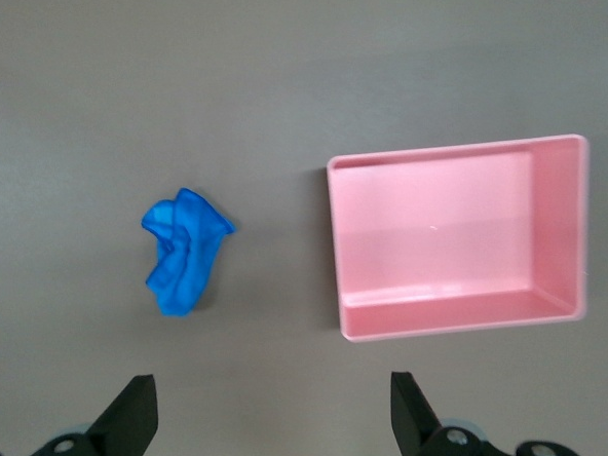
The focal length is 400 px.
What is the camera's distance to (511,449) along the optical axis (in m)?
0.655

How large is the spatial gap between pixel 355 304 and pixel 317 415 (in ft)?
0.650

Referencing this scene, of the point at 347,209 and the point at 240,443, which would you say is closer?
the point at 347,209

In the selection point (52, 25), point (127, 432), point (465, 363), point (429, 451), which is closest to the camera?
point (429, 451)

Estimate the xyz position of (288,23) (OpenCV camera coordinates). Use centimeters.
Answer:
(-2.2, -28.5, 55.5)

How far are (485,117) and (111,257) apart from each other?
0.593 metres

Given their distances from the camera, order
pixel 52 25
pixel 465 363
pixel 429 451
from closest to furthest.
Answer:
pixel 429 451 → pixel 52 25 → pixel 465 363

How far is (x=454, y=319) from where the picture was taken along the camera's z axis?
55.0 cm

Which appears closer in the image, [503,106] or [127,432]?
[127,432]

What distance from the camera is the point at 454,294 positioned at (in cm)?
61.5

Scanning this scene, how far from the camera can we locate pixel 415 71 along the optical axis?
0.566 meters

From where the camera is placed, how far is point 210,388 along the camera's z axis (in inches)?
24.97

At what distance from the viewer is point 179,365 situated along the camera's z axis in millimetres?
628

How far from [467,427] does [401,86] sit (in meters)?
0.553

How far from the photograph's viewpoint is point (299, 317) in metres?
0.618

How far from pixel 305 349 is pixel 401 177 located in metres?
0.304

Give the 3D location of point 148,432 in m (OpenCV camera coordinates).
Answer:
(-0.055, 0.073, 0.139)

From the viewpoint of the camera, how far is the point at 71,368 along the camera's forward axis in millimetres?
627

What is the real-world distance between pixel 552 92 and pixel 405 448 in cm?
61.1

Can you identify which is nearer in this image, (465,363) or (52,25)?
(52,25)

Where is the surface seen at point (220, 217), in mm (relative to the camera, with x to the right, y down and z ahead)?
(-123, -16, 584)

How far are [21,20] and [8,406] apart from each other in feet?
1.949

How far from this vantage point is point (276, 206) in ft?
1.945
